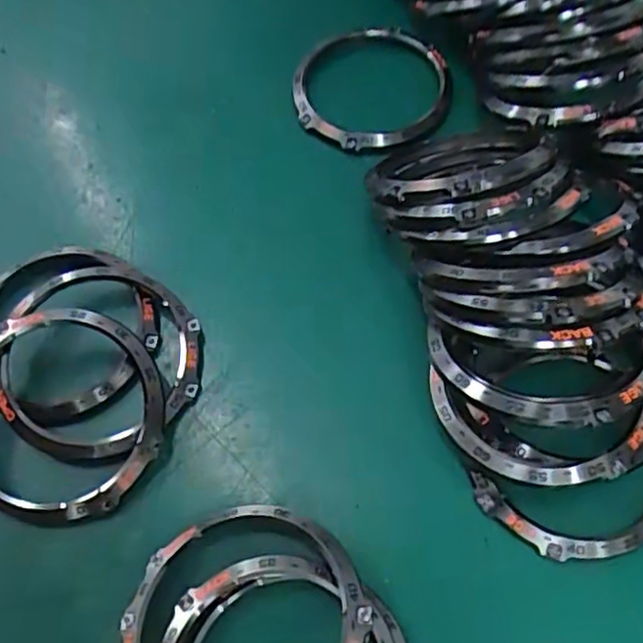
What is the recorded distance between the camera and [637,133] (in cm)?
15.9

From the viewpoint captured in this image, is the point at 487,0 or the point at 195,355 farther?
the point at 487,0

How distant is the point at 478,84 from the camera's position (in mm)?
185

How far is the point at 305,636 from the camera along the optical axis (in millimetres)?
127

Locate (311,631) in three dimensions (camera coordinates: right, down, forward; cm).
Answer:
(-0.2, 6.1, 12.8)

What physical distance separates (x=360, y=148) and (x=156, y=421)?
0.093m

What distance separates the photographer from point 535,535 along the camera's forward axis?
0.134 metres

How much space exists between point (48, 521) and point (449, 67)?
162 millimetres

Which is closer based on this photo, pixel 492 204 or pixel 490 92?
pixel 492 204

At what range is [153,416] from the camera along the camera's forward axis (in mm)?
147

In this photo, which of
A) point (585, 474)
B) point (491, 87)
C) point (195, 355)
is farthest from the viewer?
point (491, 87)

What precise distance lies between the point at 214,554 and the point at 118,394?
0.146 ft

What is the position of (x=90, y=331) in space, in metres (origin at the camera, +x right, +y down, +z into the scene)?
(-0.053, 0.002, 0.149)

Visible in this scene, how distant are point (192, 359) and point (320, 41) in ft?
0.354

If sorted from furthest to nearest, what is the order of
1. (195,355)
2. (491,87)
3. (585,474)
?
(491,87) > (195,355) > (585,474)

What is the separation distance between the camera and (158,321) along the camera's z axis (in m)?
0.161

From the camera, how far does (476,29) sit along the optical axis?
0.611ft

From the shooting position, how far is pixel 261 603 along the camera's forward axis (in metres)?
0.128

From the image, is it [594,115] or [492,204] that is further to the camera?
[594,115]

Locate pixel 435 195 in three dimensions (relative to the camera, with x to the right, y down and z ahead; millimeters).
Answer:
(25, -28, 143)

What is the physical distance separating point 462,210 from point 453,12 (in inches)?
3.20

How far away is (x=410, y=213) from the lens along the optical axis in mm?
147

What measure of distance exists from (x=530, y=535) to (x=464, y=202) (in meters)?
0.072
